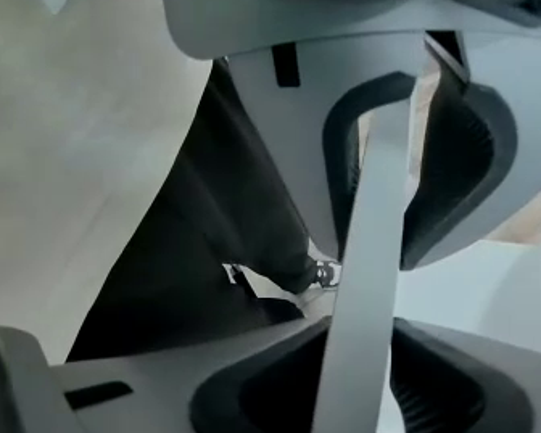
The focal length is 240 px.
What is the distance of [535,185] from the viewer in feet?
0.187

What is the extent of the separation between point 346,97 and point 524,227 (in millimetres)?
1134

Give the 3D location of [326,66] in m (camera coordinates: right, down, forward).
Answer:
(0.015, -0.049, 0.070)

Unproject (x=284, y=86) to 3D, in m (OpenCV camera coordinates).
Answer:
(0.002, -0.045, 0.080)

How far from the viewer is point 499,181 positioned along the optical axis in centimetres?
6.4

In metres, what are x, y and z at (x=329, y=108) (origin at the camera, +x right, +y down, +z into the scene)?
(0.018, -0.037, 0.078)

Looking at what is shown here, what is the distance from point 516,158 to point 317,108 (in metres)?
0.077

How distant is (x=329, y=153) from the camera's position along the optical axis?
0.301ft

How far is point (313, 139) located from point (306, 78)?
23mm

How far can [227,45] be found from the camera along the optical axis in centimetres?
7.9

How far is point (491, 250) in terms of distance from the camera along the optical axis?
0.353m

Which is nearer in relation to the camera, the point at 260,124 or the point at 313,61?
the point at 313,61

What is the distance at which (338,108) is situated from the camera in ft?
0.255

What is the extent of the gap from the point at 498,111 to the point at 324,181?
7.3cm

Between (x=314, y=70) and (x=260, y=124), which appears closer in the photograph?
(x=314, y=70)

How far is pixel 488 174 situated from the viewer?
0.065 m

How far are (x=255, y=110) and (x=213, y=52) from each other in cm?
2.6

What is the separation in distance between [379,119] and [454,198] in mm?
47

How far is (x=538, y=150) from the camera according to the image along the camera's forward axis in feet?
0.161

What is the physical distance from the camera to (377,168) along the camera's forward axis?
0.269ft
